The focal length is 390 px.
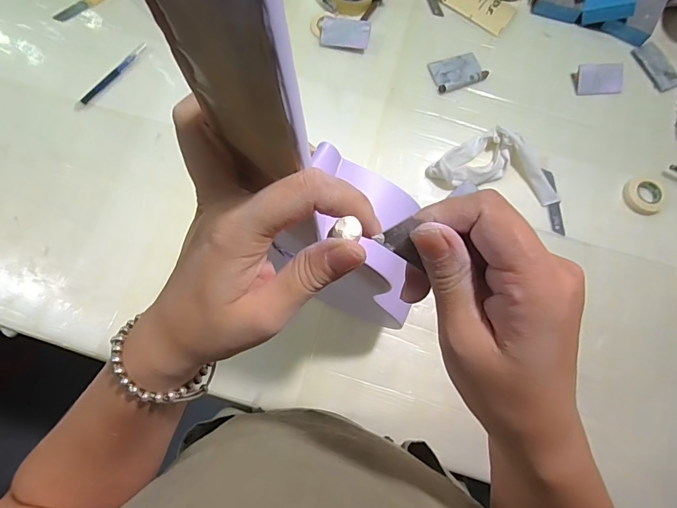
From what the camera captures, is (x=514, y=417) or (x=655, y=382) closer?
(x=514, y=417)

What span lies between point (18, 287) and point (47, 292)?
36 millimetres

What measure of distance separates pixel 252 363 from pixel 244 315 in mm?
347

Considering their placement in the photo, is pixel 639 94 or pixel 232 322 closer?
pixel 232 322

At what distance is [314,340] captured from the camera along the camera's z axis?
19.55 inches

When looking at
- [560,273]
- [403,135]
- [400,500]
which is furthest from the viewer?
[403,135]

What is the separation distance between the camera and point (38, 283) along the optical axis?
1.644 feet

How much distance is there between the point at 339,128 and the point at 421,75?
154 millimetres

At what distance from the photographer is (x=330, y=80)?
0.59 meters

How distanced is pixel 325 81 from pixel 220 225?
0.50 m

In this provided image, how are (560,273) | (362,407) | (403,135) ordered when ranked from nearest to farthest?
1. (560,273)
2. (362,407)
3. (403,135)

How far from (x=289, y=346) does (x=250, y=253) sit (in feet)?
1.16

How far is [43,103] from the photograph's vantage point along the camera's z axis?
55.2cm

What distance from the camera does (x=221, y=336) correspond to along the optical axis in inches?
6.63

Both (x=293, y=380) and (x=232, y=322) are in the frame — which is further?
(x=293, y=380)

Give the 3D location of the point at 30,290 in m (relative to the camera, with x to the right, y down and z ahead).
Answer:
(-0.397, 0.047, 0.499)

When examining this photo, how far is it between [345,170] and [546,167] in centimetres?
42.9

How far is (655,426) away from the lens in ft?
1.66

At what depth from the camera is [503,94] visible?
601 mm

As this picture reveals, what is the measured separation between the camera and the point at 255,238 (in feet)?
0.52

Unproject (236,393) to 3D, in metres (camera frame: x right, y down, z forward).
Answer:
(-0.125, 0.169, 0.475)

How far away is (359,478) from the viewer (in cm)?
21.9

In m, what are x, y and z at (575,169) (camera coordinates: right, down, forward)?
(0.339, -0.121, 0.573)
